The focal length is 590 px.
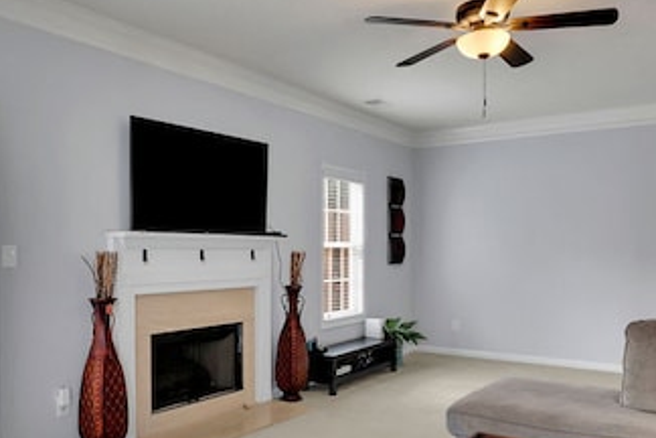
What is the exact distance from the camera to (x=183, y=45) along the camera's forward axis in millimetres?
4262

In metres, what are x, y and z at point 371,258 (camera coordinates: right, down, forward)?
(0.49, 0.46, 6.53)

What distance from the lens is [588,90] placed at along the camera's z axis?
17.5ft

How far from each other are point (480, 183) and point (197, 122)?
3.68 meters

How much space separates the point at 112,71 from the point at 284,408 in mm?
2709

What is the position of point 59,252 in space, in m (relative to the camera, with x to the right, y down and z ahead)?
(-1.58, 0.21, 3.52)

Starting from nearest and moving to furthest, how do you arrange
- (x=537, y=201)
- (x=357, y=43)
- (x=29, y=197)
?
(x=29, y=197), (x=357, y=43), (x=537, y=201)

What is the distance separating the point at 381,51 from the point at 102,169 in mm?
2093

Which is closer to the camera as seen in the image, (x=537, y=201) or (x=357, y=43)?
(x=357, y=43)

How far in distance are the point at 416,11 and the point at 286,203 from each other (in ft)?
7.01

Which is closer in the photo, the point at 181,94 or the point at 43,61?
the point at 43,61

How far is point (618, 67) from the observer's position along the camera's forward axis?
15.4 ft

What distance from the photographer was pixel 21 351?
3.28 metres

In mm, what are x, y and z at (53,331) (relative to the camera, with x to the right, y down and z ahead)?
(-1609, 671, 3451)

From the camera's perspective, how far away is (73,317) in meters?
3.56

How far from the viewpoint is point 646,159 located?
5922 millimetres

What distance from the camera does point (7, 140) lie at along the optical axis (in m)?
3.31

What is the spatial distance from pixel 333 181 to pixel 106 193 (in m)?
2.69

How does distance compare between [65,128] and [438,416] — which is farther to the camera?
[438,416]

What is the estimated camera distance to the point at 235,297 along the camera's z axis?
4643 millimetres

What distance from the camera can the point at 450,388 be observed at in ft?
17.3

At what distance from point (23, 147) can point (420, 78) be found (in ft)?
10.0

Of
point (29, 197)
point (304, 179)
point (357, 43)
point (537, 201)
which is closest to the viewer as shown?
point (29, 197)
